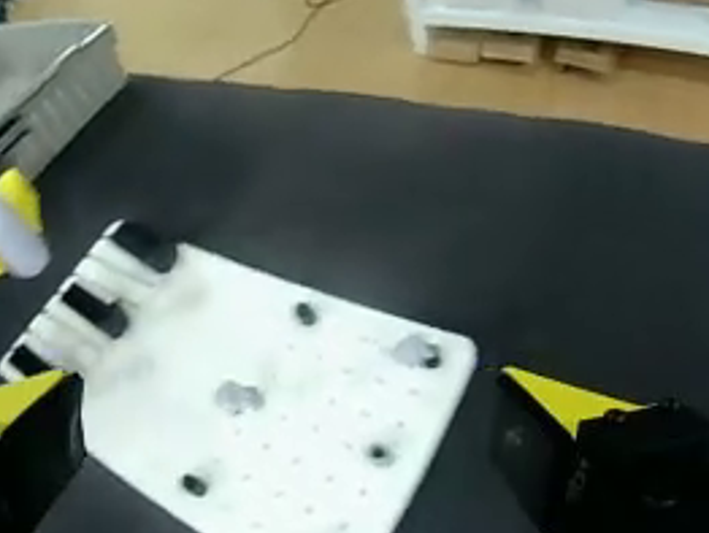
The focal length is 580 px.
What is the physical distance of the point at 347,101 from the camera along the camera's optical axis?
47.4 centimetres

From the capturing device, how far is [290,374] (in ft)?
1.06

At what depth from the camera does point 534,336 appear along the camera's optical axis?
31.0 cm

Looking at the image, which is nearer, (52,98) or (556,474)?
(556,474)

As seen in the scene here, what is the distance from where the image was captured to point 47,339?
0.37 meters

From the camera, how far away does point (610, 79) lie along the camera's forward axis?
148.8 centimetres

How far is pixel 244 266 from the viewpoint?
0.38 metres

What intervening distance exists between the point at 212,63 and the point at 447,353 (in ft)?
6.62

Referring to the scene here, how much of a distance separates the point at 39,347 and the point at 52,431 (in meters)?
0.33

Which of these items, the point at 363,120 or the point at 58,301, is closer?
the point at 58,301

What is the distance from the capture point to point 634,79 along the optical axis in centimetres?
146.1

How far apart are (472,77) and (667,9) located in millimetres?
647

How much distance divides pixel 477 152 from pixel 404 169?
55 millimetres

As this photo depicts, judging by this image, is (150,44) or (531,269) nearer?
(531,269)

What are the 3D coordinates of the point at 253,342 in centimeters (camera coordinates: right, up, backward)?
(-6.0, -4.7, -34.2)

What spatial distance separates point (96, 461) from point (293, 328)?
0.15m

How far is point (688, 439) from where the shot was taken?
0.250 feet

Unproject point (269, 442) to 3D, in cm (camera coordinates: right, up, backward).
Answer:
(-4.4, -9.7, -30.0)

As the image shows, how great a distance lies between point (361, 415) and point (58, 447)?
214 millimetres

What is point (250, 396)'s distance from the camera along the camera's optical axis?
0.30m

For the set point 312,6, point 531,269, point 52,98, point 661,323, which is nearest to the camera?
point 661,323

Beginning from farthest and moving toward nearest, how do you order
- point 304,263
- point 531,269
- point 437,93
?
point 437,93, point 304,263, point 531,269

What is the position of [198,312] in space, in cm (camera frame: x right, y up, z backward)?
(-10.0, -3.1, -36.3)
